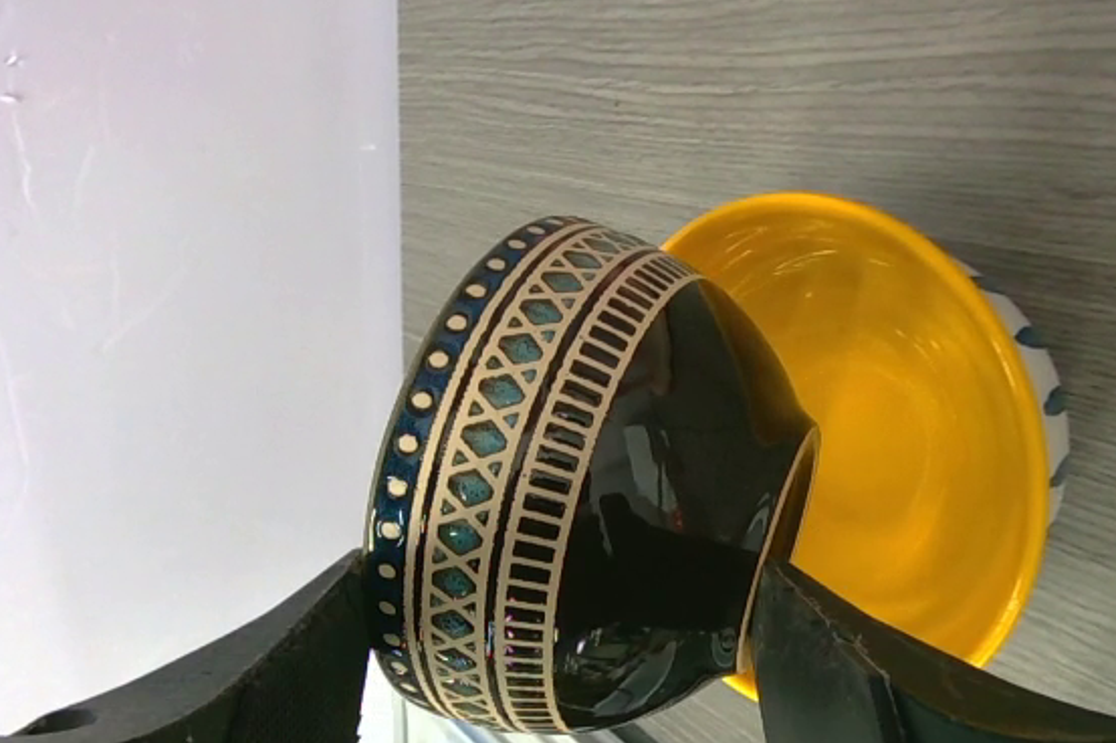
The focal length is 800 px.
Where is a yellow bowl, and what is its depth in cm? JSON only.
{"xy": [923, 527], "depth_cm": 20.2}
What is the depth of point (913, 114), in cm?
21.2
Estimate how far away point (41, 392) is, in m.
0.379
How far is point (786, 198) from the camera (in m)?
0.176
